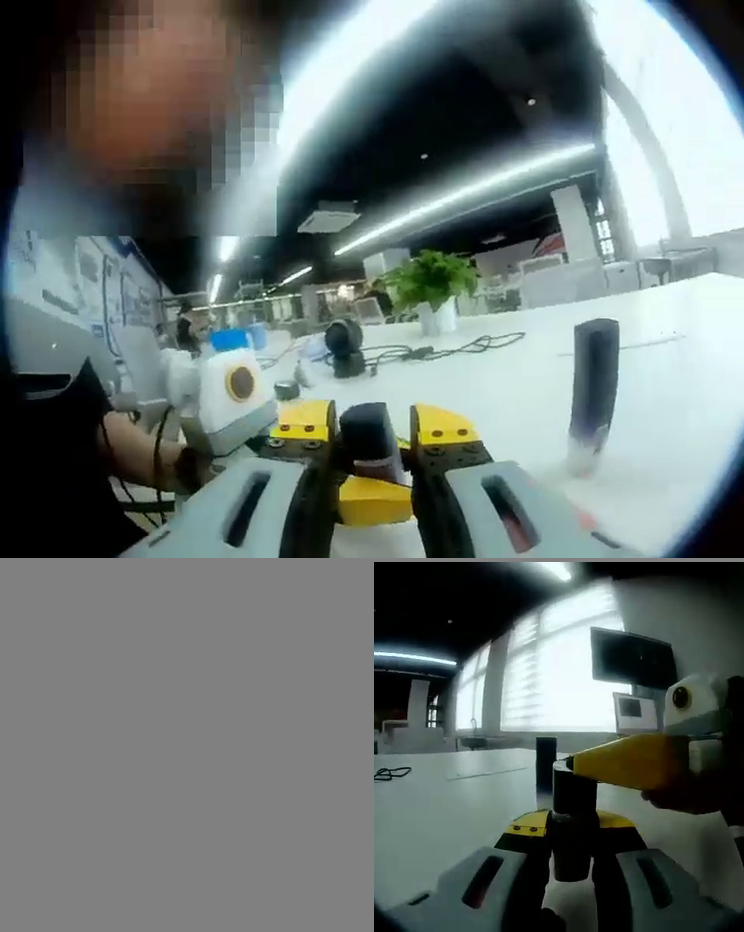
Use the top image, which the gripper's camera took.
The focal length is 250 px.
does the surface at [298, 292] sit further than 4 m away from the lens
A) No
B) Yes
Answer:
B
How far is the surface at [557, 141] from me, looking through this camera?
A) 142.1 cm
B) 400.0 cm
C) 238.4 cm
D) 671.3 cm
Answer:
C
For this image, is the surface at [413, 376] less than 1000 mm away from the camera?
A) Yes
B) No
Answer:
A
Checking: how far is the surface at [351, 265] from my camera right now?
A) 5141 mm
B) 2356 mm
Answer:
A
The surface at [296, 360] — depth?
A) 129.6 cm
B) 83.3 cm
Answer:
B
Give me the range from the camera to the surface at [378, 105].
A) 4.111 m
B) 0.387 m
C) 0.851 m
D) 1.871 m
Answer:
D
